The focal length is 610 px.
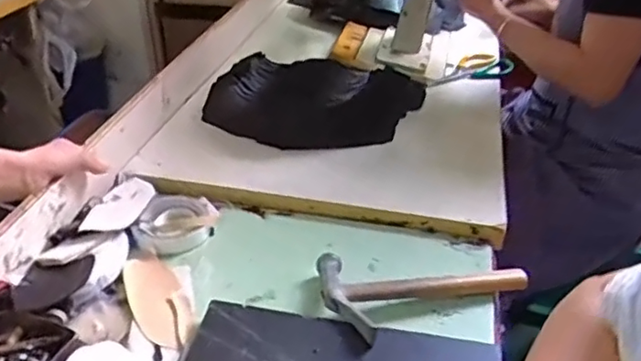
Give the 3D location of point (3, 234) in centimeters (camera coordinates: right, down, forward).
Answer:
(-33.9, 5.7, 65.3)

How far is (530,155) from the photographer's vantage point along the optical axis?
1.23m

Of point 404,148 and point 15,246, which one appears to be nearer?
point 15,246

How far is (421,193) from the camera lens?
3.268 ft

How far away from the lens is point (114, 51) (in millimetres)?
2264

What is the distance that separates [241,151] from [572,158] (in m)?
0.63

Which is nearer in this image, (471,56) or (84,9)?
(471,56)

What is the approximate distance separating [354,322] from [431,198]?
423 millimetres

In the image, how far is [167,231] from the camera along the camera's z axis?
0.77 metres

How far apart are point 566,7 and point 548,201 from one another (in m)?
0.36

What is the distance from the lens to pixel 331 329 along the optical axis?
622 mm

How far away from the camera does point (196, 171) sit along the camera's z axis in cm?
93.1

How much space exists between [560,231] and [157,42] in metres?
1.73

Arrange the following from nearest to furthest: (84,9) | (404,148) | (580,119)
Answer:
(404,148) → (580,119) → (84,9)

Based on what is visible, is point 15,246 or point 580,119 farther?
point 580,119

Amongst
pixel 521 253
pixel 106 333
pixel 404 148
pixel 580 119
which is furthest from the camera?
pixel 521 253

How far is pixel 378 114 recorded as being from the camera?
1009 mm

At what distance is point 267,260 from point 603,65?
2.438ft

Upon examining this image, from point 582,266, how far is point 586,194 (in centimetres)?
15.0

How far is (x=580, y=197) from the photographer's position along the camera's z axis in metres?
1.16

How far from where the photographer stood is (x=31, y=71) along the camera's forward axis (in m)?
2.04

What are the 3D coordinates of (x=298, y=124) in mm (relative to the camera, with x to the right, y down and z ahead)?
(-35, -89, 966)

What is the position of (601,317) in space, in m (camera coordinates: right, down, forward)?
(0.177, 0.086, 0.386)
